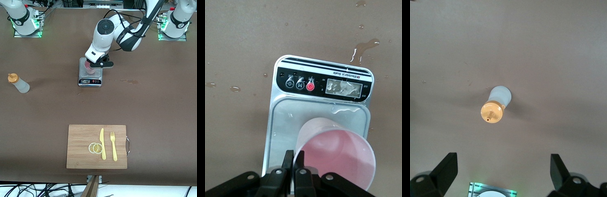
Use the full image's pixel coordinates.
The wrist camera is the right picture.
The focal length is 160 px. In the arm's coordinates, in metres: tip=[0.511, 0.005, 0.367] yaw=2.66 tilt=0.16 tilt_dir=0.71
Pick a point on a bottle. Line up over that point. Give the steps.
Bottle: pixel (495, 105)
Spot straight below the gripper: (517, 88)
Gap right in the picture ≈ -0.047 m
Gap up in the picture ≈ -0.011 m
Picture right, in the arm's axes = (cos(yaw), sin(yaw)) = (cos(2.66), sin(2.66)) = (-0.886, 0.463)
Picture up, in the arm's axes = (-sin(yaw), cos(yaw)) = (-0.463, -0.886)
Move = gap right × picture right + gap up × picture up = -0.047 × (-0.886, 0.463) + (-0.011) × (-0.463, -0.886) = (0.047, -0.012) m
Goal = tip + move = (0.511, 0.005) + (0.047, -0.012) = (0.558, -0.007) m
Length of the move = √(0.047² + (-0.012)²) = 0.049 m
Lined up already (within 0.02 m)? 0.049 ≥ 0.02, so no
